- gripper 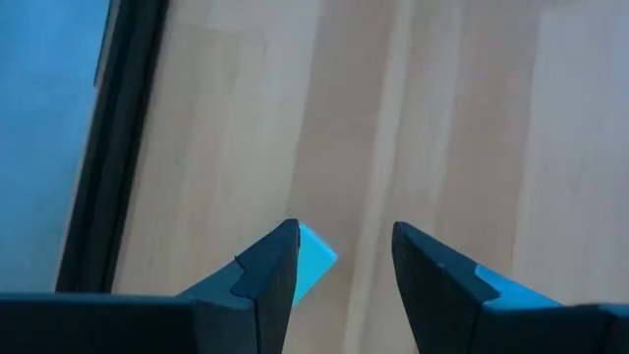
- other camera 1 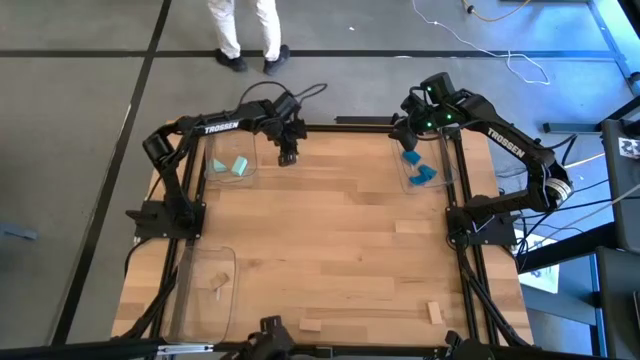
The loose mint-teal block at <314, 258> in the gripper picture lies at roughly 19.0 centimeters from the camera.
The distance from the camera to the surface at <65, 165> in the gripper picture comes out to 21.3 centimeters.
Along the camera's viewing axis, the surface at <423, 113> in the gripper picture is 20.6 centimeters out.
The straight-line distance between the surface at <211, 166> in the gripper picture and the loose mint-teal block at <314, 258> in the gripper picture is 9.0 centimeters.
